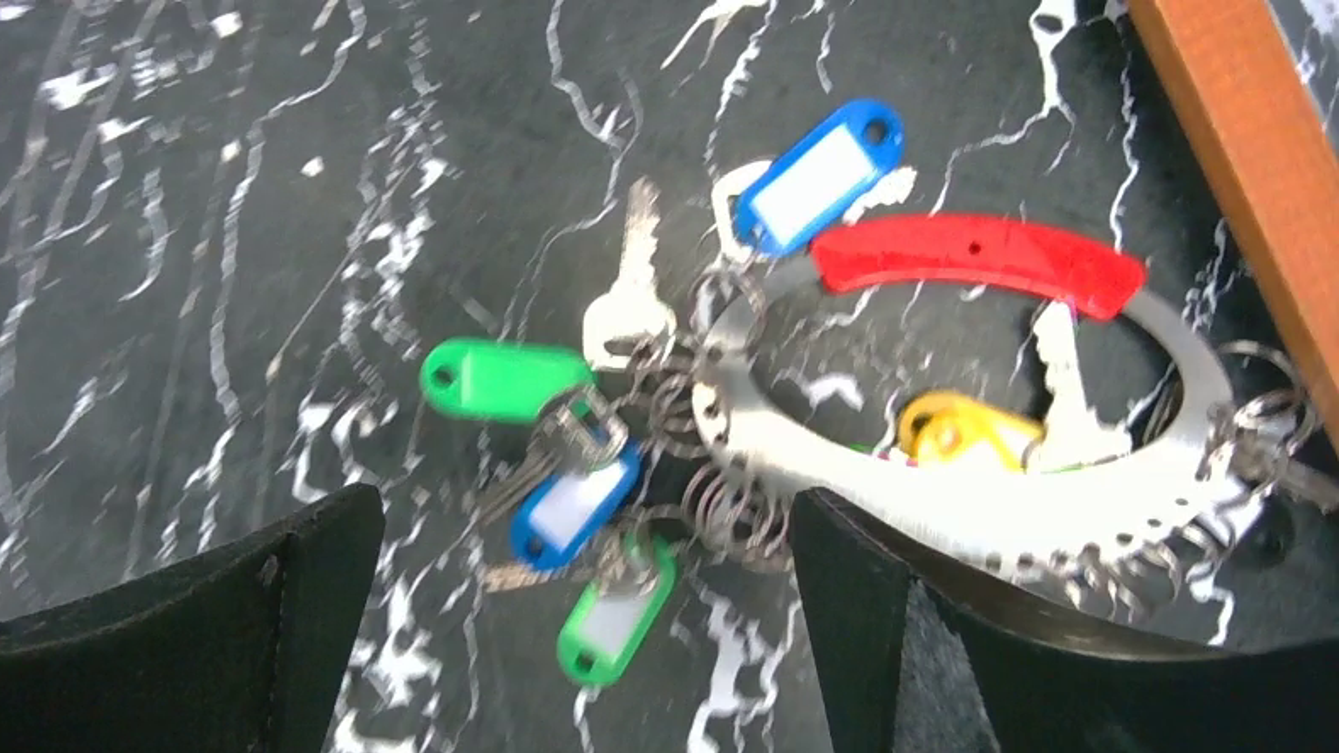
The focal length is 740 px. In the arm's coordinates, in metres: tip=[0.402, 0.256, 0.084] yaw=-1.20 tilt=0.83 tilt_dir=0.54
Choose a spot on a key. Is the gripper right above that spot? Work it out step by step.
Key: at (1081, 440)
Spot straight below the gripper: (628, 463)
Offset right in the image ≈ 0.119 m
Offset up in the image ≈ 0.007 m
Image right, in the arm's axes = (cos(yaw), sin(yaw)) = (cos(-1.20), sin(-1.20)) = (0.362, -0.932)
Image up, in the arm's axes = (-sin(yaw), cos(yaw)) = (0.932, 0.362)
Move = offset right * image right + offset up * image up = 0.119 * (0.362, -0.932) + 0.007 * (0.932, 0.362) = (0.050, -0.108) m
New position = tip + move = (0.402, 0.256) + (0.050, -0.108) = (0.452, 0.148) m
Distance to move = sqrt(0.050^2 + (-0.108)^2) = 0.119 m
Lined up (within 0.02 m)? 0.119 >= 0.02, so no
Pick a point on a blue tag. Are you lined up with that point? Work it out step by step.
Blue tag: at (842, 156)
Spot straight below the gripper: (628, 463)
Offset right in the image ≈ 0.057 m
Offset up in the image ≈ 0.081 m
Image right, in the arm's axes = (cos(yaw), sin(yaw)) = (cos(-1.20), sin(-1.20)) = (0.362, -0.932)
Image up, in the arm's axes = (-sin(yaw), cos(yaw)) = (0.932, 0.362)
Move = offset right * image right + offset up * image up = 0.057 * (0.362, -0.932) + 0.081 * (0.932, 0.362) = (0.096, -0.024) m
New position = tip + move = (0.402, 0.256) + (0.096, -0.024) = (0.498, 0.232) m
Distance to move = sqrt(0.096^2 + (-0.024)^2) = 0.099 m
Lined up (within 0.02 m)? 0.099 >= 0.02, so no
